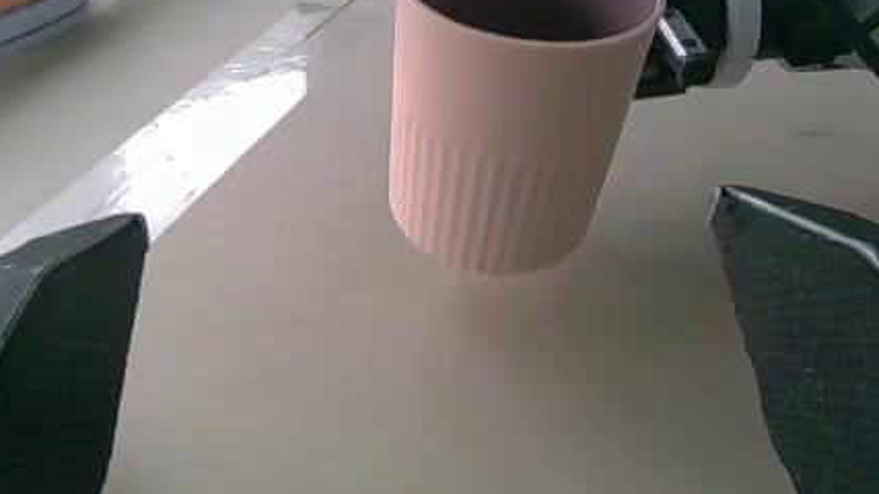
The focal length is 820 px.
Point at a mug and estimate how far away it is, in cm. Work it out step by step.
Position in the image: (490, 95)
Edges: (391, 95), (630, 104)
Size in pixels = √((630 - 391)² + (104 - 95)²) = 239 px
True size ≈ 7.7 cm
Distance from the camera = focal length · true size / size in pixels = 820 · 7.7 / 239 = 26.4 cm
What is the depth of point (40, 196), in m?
0.370
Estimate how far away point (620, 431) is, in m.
0.259
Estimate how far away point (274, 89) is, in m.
0.449
